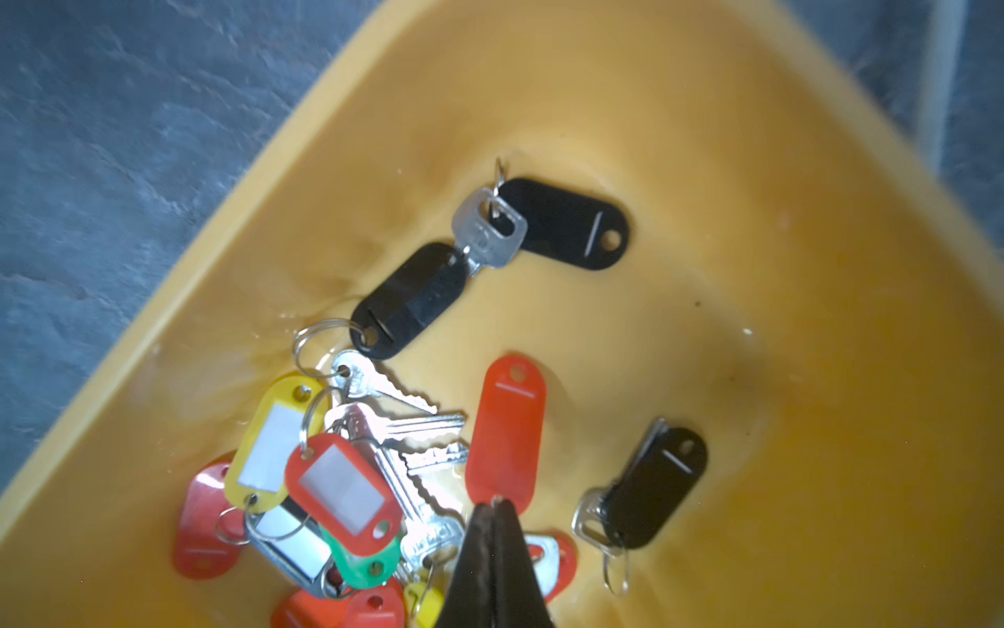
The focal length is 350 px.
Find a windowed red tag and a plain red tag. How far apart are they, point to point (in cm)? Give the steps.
Windowed red tag: at (342, 489), depth ≈ 12.2 cm
Plain red tag: at (504, 434), depth ≈ 11.5 cm
Gap in the image plane ≈ 6.0 cm
Depth gap = 12.2 − 11.5 = 0.7 cm
Distance = √(gap in the image plane² + depth gap²) = √(6.0² + 0.7²) = 6.0 cm
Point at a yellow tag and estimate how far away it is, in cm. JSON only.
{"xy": [270, 439], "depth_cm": 12.8}
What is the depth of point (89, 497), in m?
0.092
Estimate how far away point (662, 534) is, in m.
0.131
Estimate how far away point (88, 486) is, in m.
0.090
